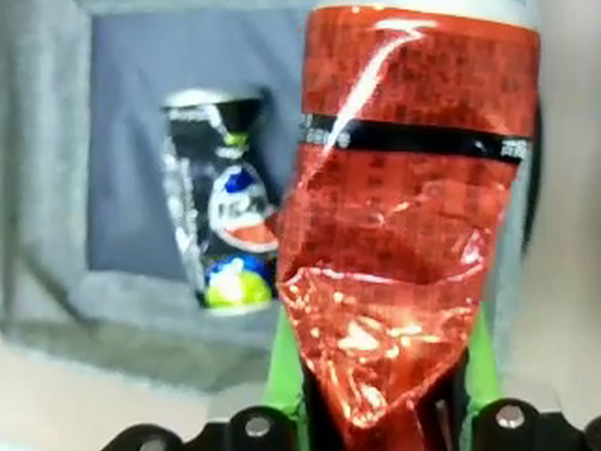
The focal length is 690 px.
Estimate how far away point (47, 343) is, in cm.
35.1
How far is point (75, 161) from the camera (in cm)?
39.3
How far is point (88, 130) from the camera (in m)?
0.390
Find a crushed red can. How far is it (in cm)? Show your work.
Pixel: (420, 94)
Edges: (279, 263), (483, 290)
Size in the image = √((483 - 279)² + (290 - 263)²) = 206 px
True size ≈ 4.2 cm
Depth = focal length × true size / size in the image = 690 × 4.2 / 206 = 14.1 cm
